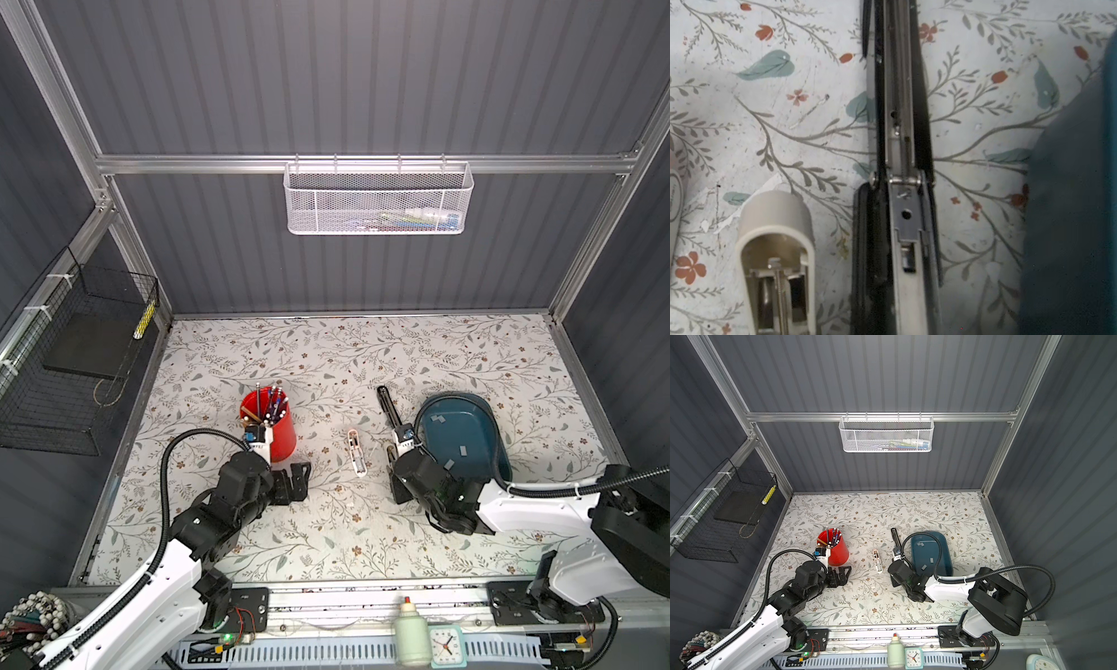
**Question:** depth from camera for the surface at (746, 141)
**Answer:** Approximately 15.8cm.

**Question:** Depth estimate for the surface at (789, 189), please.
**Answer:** Approximately 15.3cm.

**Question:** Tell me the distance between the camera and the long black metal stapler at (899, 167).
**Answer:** Approximately 14.1cm.

